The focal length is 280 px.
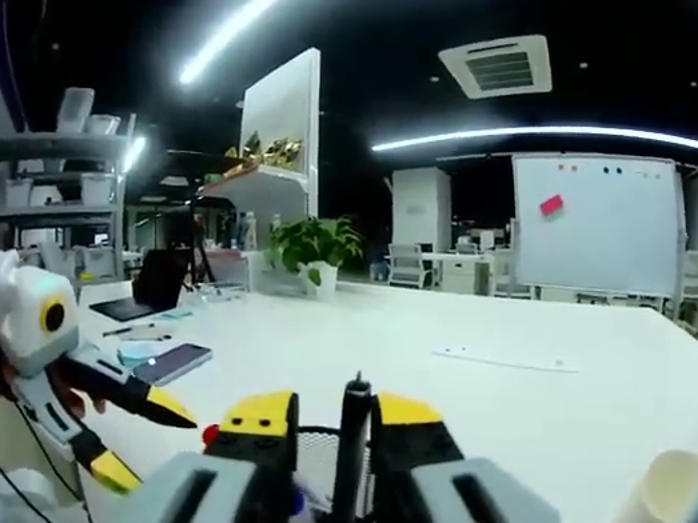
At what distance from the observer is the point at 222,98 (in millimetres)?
2766

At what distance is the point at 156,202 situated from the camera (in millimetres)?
5452

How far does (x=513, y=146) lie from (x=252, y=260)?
193.52 inches

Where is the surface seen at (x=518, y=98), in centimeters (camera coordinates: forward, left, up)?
(244.6, -201.1, 190.3)

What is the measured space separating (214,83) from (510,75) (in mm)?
3064

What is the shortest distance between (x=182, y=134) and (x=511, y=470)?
15.819 ft

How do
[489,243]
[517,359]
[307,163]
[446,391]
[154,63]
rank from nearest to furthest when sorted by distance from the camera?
1. [446,391]
2. [517,359]
3. [307,163]
4. [154,63]
5. [489,243]

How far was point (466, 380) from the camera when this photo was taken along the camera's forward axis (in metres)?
0.397

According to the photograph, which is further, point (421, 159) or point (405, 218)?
point (405, 218)

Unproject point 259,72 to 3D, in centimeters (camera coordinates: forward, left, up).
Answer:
(236.3, 92.0, 198.9)

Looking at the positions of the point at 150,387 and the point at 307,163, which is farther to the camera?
the point at 307,163

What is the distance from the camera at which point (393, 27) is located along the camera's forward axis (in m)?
1.714

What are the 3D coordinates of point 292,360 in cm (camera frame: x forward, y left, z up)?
(48.6, 10.1, -18.3)

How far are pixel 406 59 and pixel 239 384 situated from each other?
112.98 inches

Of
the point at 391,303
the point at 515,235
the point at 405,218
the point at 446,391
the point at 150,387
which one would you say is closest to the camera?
the point at 150,387

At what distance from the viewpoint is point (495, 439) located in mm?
241

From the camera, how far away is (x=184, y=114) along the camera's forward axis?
2949 mm

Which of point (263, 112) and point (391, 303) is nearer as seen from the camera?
point (391, 303)

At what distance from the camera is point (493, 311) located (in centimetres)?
80.2

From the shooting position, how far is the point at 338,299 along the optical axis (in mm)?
1045

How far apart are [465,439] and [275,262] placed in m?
1.006

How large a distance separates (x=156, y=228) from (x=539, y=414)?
698.4cm

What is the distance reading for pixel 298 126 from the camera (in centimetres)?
138.3
